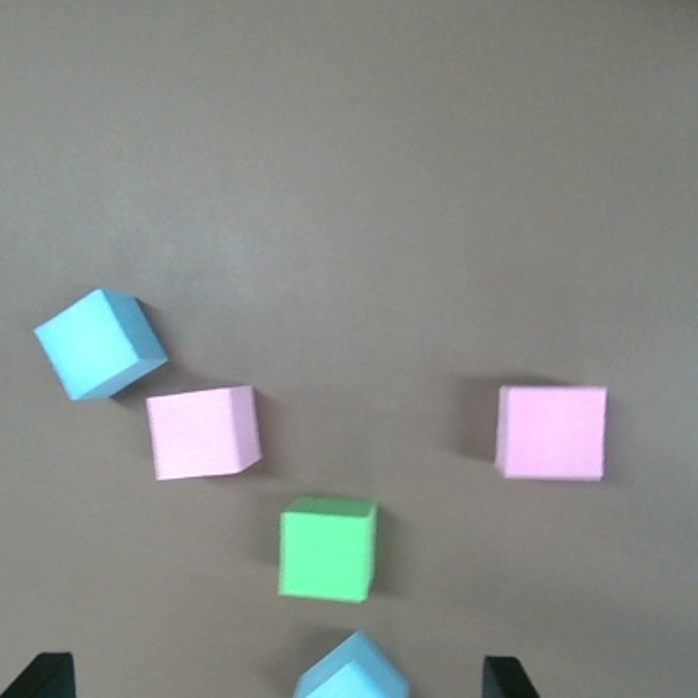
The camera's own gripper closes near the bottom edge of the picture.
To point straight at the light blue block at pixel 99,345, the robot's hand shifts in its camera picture up.
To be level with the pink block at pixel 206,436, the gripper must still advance 33.1 cm.
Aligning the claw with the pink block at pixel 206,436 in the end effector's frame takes 7.2 cm to the left and 3.2 cm up.
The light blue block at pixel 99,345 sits 49.8 cm from the camera.
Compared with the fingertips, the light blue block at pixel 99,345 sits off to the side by 15.1 cm to the left.
